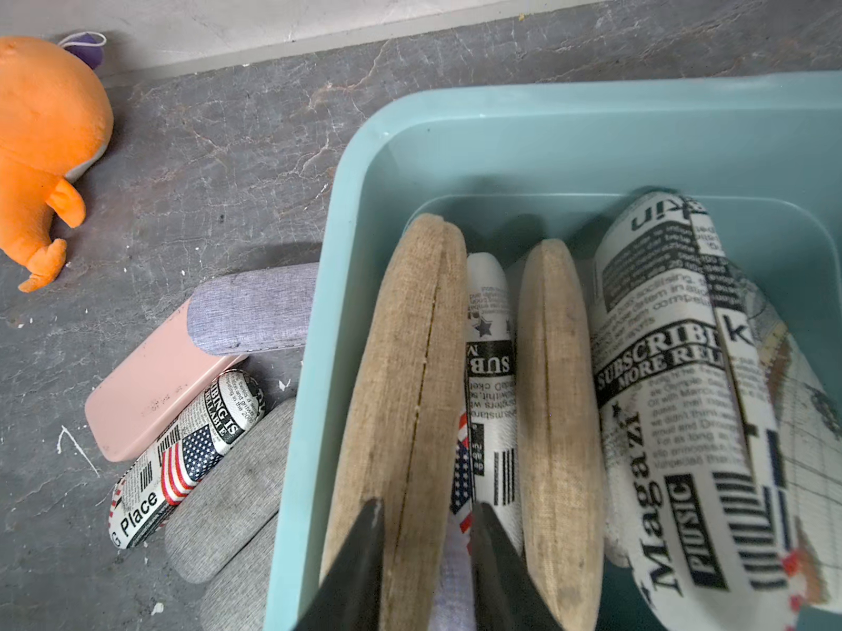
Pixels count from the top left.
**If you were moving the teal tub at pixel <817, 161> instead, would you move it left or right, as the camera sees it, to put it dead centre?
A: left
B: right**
A

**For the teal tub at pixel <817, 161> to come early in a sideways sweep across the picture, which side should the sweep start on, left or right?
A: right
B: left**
A

